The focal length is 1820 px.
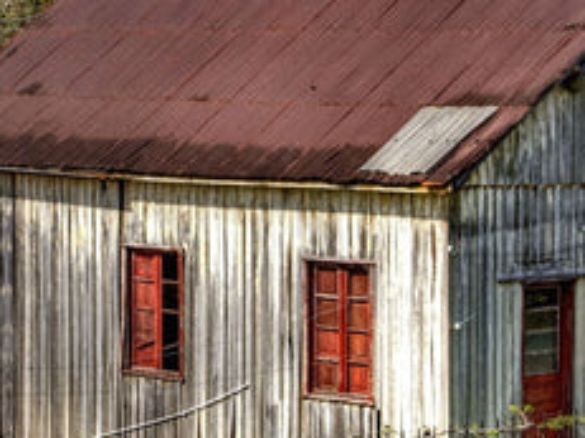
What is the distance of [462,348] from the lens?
55.6 ft

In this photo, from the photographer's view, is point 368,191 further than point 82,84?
No

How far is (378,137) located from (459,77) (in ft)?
3.67

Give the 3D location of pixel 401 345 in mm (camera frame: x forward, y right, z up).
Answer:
(17158, 1012, -1183)

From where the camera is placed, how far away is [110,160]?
19.1 meters

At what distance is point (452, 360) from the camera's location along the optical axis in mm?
16838

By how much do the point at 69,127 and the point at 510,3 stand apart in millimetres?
4971

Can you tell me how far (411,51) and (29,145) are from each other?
4.42 meters

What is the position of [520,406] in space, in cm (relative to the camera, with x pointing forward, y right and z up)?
(1757, 216, -178)

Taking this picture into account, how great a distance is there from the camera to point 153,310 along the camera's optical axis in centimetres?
1897

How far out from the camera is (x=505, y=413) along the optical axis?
17.4 meters

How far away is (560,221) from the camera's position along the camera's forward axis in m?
17.9

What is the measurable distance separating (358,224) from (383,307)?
83 cm

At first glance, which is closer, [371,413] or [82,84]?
[371,413]

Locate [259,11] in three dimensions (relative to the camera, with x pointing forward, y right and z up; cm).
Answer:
(2069, -37, 236)

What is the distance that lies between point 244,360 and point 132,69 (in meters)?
4.14

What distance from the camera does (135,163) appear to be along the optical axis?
1882 centimetres

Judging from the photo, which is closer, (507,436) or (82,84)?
(507,436)

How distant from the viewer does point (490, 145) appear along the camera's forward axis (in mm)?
16553

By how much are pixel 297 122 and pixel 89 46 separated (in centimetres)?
414

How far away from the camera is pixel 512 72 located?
1772 centimetres
